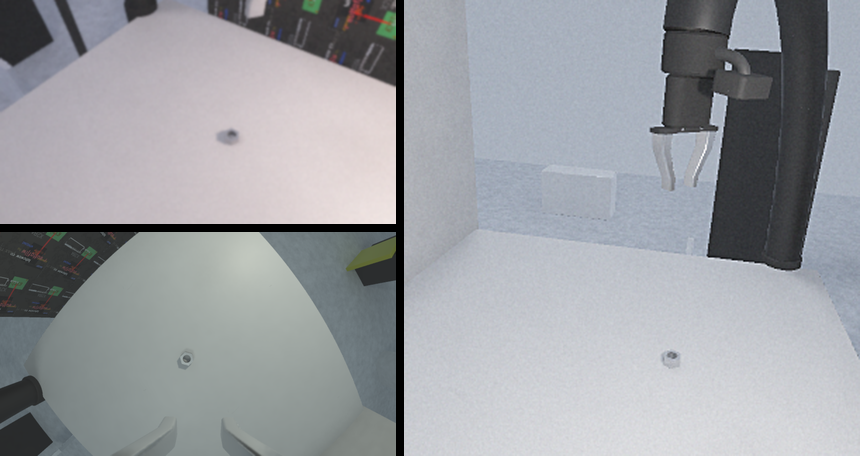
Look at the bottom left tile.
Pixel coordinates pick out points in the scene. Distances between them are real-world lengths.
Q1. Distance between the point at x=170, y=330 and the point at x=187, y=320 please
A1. Best guess: 4.1 centimetres.

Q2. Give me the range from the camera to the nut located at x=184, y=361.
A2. The camera is 39.4 centimetres from the nut located at x=184, y=361.

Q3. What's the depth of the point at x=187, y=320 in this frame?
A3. The depth is 39.7 centimetres.

